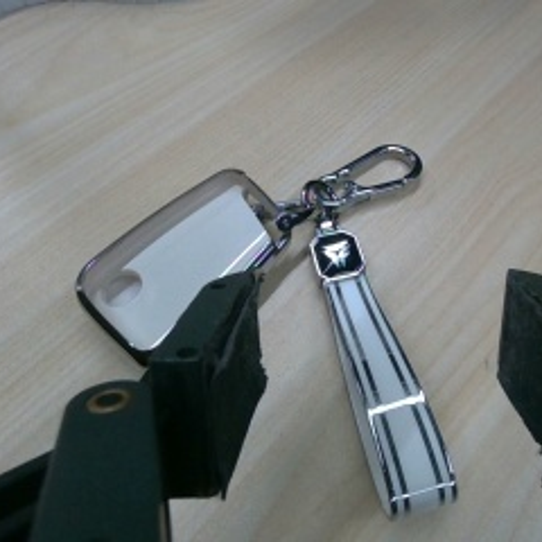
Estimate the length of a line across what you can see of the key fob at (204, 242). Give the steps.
Real span ≈ 6.5 cm
Edges: (101, 324), (266, 194)
Apparent span = √((266 - 101)² + (324 - 194)²) = 210 px
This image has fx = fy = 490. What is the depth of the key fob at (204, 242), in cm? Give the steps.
Distance = focal length · real span / apparent span = 490 · 6.5 / 210 = 15.2 cm
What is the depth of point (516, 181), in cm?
19.4
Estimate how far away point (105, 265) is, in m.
0.148
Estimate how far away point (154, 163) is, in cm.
18.4
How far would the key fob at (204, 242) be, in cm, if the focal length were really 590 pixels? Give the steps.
Distance = focal length · real span / apparent span = 590 · 6.5 / 210 = 18.3 cm
